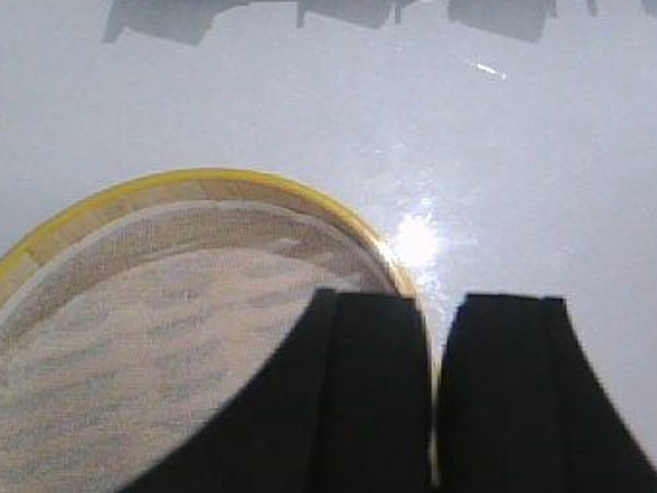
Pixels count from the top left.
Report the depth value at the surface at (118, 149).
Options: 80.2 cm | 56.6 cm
56.6 cm
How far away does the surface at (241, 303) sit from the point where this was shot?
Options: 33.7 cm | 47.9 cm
47.9 cm
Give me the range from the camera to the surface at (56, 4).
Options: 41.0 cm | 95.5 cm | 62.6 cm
62.6 cm
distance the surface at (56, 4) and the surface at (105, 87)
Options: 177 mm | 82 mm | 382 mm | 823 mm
82 mm
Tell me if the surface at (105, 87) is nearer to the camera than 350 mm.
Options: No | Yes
No
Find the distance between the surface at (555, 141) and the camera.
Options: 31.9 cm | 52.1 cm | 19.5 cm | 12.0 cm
52.1 cm
